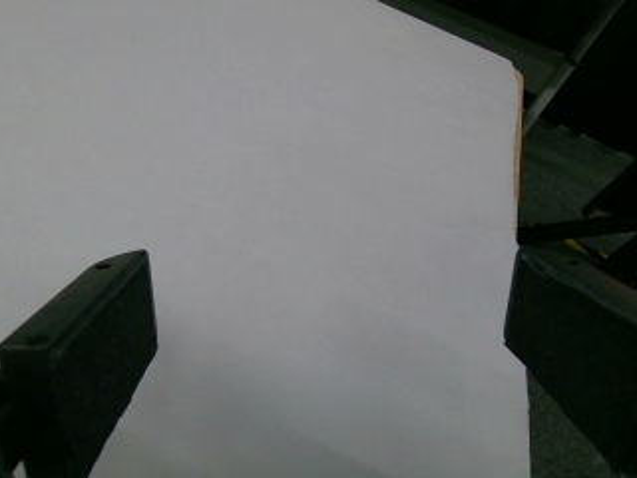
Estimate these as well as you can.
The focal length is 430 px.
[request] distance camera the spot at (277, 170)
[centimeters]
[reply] 20.7 cm.
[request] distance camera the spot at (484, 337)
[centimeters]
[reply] 18.4 cm.
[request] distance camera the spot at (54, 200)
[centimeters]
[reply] 15.3 cm.
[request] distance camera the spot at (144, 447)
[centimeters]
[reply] 11.4 cm.
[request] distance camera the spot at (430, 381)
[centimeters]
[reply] 16.0 cm.
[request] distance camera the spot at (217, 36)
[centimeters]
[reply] 27.2 cm.
